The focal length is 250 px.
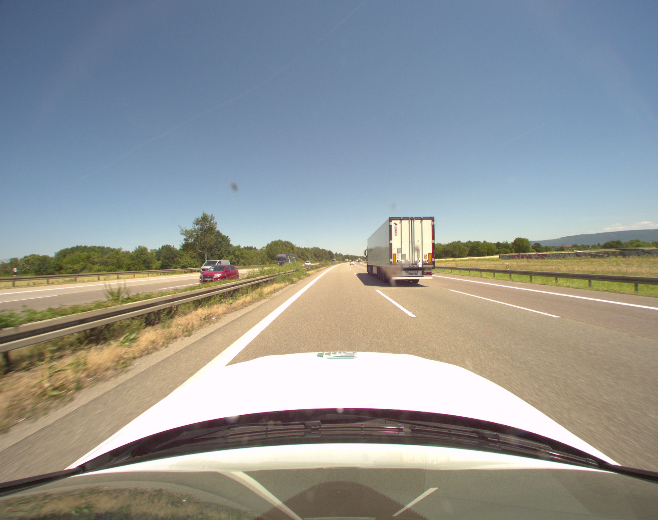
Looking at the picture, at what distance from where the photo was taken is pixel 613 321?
19.6 ft

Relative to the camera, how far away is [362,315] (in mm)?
6806

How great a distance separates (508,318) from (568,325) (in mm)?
1113

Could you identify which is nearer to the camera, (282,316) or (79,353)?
(79,353)

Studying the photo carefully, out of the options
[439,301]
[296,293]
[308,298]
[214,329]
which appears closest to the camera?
[214,329]

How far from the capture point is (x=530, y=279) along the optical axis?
1944cm

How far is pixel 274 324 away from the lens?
5949mm

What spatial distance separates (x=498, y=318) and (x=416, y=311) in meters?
2.01

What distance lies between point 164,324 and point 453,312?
24.4 feet

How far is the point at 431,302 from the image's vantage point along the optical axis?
8702mm

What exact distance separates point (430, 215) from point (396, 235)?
2.12 meters

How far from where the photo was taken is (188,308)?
22.9 ft

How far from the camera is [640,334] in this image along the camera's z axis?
4923mm

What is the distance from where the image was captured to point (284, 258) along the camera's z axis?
2895 inches

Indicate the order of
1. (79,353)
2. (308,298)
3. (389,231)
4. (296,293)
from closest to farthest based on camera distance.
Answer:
(79,353) < (308,298) < (296,293) < (389,231)

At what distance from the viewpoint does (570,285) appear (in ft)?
45.4

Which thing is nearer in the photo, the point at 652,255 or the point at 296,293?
the point at 296,293

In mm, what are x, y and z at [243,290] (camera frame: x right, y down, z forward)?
(-4086, 1431, 11167)

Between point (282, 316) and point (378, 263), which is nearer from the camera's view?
point (282, 316)

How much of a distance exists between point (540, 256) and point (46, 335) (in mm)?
94411

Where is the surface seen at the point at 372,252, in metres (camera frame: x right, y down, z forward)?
(3.69, -0.62, 23.49)

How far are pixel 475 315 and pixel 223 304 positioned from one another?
793 centimetres

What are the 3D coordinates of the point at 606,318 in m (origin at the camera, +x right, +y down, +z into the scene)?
(6.97, 1.51, 6.29)
